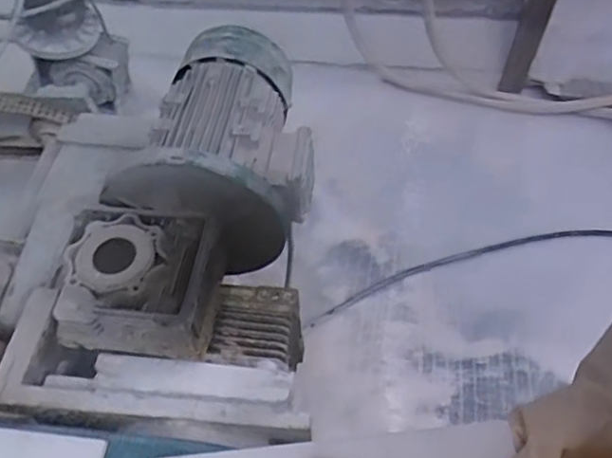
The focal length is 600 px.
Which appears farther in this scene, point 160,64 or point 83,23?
point 160,64

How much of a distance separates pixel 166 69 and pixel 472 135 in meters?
0.947

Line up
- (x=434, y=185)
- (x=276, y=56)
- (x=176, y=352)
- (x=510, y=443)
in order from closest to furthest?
(x=510, y=443), (x=176, y=352), (x=276, y=56), (x=434, y=185)

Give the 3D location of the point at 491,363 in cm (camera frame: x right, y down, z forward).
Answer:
(40.9, 29.6, 133.5)

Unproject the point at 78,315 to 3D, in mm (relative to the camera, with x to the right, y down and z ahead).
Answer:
(-213, 80, 566)

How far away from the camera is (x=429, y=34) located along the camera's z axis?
192.9cm

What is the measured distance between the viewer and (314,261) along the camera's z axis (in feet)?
4.815

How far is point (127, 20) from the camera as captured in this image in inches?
79.99

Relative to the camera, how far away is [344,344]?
4.503ft

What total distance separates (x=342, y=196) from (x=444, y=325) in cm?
43.8

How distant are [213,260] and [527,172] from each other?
1.247 m

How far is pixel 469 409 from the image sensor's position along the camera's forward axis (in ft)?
4.224

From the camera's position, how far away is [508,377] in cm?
131.6

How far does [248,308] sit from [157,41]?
164.4cm

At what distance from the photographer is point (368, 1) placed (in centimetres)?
189.2

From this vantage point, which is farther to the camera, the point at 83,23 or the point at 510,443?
the point at 83,23

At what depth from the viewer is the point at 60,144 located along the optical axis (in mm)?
1097

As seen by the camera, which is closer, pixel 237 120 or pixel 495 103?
pixel 237 120

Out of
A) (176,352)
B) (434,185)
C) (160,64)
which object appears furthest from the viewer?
(160,64)

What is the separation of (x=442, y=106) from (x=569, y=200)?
1.410ft

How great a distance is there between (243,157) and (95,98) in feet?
3.161

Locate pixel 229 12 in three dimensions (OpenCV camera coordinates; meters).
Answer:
(-0.257, -0.724, 1.999)

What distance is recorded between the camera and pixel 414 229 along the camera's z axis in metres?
1.633
